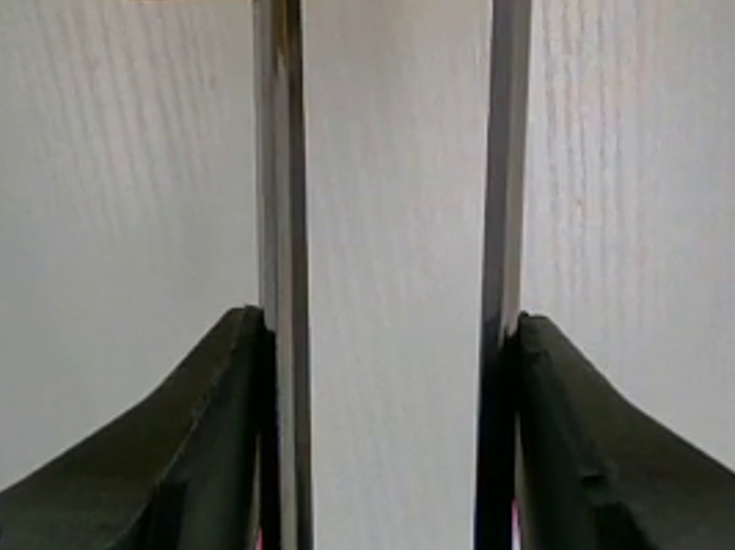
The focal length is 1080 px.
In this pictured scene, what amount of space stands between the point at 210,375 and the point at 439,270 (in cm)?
18.0

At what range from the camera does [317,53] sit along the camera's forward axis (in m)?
0.27

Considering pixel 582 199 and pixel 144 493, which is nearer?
pixel 144 493

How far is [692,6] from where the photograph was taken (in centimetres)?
26.3

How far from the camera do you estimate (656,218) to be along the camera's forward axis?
286 millimetres

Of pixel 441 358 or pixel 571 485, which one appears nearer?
pixel 571 485

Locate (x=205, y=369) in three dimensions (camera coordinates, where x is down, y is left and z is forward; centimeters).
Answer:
(1.0, 1.8, 12.1)

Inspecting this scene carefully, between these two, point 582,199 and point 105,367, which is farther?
point 105,367

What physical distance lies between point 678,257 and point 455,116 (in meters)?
0.07

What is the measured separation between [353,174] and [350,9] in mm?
44

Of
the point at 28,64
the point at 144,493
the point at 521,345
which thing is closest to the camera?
the point at 144,493

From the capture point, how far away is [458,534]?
1.079 feet

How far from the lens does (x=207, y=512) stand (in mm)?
94

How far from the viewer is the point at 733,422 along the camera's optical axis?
1.023ft

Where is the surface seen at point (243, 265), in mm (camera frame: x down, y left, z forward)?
(-3, 33, 293)

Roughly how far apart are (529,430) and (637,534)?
0.05m

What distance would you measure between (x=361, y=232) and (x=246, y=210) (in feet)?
0.10

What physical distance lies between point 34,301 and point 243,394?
19.9cm

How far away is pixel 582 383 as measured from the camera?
11.5 cm

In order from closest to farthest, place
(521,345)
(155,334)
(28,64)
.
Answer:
1. (521,345)
2. (28,64)
3. (155,334)

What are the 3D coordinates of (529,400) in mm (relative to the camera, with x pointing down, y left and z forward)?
(15, -19, 128)

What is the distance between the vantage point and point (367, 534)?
32.9 cm

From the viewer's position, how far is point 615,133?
0.908ft
